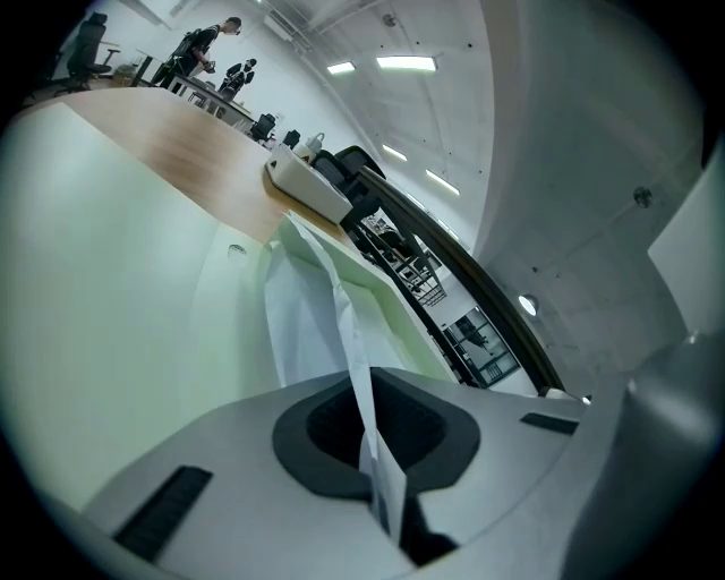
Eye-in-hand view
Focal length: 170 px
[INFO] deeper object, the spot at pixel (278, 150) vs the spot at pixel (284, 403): the spot at pixel (278, 150)
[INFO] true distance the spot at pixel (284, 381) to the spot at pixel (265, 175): 49 cm
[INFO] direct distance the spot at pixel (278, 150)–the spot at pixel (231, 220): 42 cm
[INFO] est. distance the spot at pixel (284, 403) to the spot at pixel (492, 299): 56 cm
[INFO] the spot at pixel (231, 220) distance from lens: 17 cm
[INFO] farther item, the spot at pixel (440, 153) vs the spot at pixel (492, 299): the spot at pixel (440, 153)
